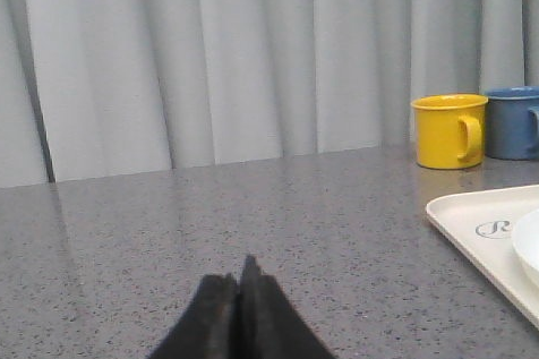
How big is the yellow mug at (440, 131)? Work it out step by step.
Physical span ≈ 6.9 cm
Endpoints: (417, 131), (482, 131)
Span in pixels = 482 - 417 = 65 px
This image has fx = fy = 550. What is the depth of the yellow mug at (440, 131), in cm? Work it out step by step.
Distance from the camera = focal length × physical span / span in pixels = 550 × 6.9 / 65 = 58.4 cm
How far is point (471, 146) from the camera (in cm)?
56.3
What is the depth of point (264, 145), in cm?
72.1
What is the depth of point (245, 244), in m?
0.45
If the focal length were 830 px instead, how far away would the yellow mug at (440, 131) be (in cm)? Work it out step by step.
Distance from the camera = focal length × physical span / span in pixels = 830 × 6.9 / 65 = 88.1 cm
